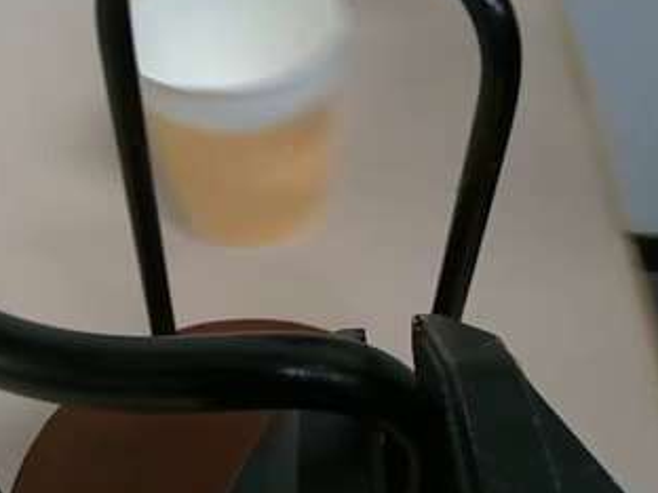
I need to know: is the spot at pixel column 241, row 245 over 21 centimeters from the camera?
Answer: Yes
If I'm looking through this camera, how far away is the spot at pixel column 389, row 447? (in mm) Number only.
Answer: 78
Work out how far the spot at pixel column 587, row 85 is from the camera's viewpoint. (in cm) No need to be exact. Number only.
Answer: 35
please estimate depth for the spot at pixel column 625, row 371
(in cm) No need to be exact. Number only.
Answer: 26
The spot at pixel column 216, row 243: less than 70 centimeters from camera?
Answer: Yes
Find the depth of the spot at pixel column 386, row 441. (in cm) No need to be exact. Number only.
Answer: 8
